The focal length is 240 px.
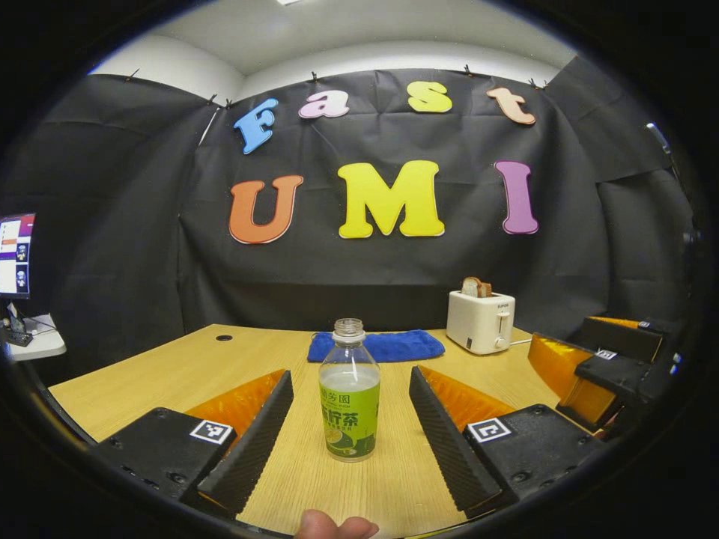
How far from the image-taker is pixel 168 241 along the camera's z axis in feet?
2.235

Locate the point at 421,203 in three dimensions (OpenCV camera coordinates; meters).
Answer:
(0.196, -0.235, 0.714)

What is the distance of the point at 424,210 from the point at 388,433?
0.673 m

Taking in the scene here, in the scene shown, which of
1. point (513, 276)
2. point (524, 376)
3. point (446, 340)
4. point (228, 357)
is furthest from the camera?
point (513, 276)

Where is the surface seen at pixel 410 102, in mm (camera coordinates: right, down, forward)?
(215, -765, 728)

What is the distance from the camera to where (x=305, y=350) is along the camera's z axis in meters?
0.553

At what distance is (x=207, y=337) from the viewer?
57.1 centimetres

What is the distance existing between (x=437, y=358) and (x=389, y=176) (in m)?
0.634

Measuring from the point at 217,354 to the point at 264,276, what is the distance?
1.120 feet

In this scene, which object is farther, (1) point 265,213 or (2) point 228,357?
(1) point 265,213

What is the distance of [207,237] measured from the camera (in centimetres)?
75.4

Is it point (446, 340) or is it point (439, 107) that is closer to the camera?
point (446, 340)

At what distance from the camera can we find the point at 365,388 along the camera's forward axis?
17.5cm

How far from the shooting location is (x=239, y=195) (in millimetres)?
785

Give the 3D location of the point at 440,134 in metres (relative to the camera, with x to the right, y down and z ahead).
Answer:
(0.306, -0.570, 0.720)

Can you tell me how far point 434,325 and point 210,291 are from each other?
0.802 meters

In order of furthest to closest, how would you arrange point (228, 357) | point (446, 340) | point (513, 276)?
point (513, 276), point (446, 340), point (228, 357)

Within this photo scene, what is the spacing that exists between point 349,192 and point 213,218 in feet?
1.718

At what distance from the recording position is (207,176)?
0.785 meters

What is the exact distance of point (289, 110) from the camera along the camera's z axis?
2.671 feet

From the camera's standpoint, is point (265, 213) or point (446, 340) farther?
point (265, 213)

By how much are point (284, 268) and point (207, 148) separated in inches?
30.93

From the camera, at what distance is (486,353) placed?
483mm
